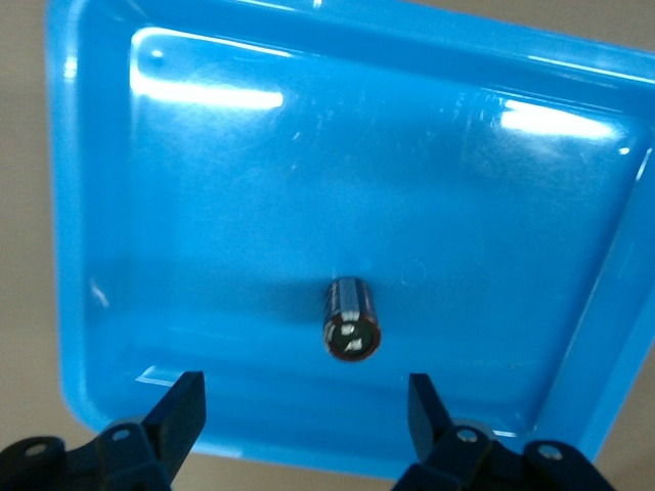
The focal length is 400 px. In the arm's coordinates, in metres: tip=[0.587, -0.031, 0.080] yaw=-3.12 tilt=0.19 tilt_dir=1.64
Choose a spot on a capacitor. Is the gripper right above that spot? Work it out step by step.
Capacitor: pixel (351, 319)
Where the gripper would land: (312, 310)
Offset right in the image ≈ 0.021 m
Offset up in the image ≈ 0.016 m (measured in the arm's xy plane; from this camera angle, the point appears below the landing spot)
Image right, in the arm's axes = (cos(yaw), sin(yaw)) = (cos(-3.12), sin(-3.12)) = (-1.000, -0.022)
Image up, in the arm's axes = (-sin(yaw), cos(yaw)) = (0.022, -1.000)
Move = offset right × image right + offset up × image up = 0.021 × (-1.000, -0.022) + 0.016 × (0.022, -1.000) = (-0.021, -0.016) m
Goal = tip + move = (0.587, -0.031) + (-0.021, -0.016) = (0.566, -0.047) m
Length of the move = √((-0.021)² + (-0.016)²) = 0.026 m
Lined up (within 0.02 m)? 0.026 ≥ 0.02, so no
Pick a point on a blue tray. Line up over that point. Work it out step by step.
Blue tray: pixel (205, 205)
Where the gripper would land: (312, 310)
Offset right in the image ≈ -0.059 m
Offset up in the image ≈ 0.068 m
Image right, in the arm's axes = (cos(yaw), sin(yaw)) = (cos(-3.12), sin(-3.12)) = (-1.000, -0.022)
Image up, in the arm's axes = (-sin(yaw), cos(yaw)) = (0.022, -1.000)
Move = offset right × image right + offset up × image up = -0.059 × (-1.000, -0.022) + 0.068 × (0.022, -1.000) = (0.060, -0.067) m
Goal = tip + move = (0.587, -0.031) + (0.060, -0.067) = (0.647, -0.098) m
Length of the move = √(0.060² + (-0.067)²) = 0.090 m
Lined up before moving (within 0.02 m)? 0.090 ≥ 0.02, so no
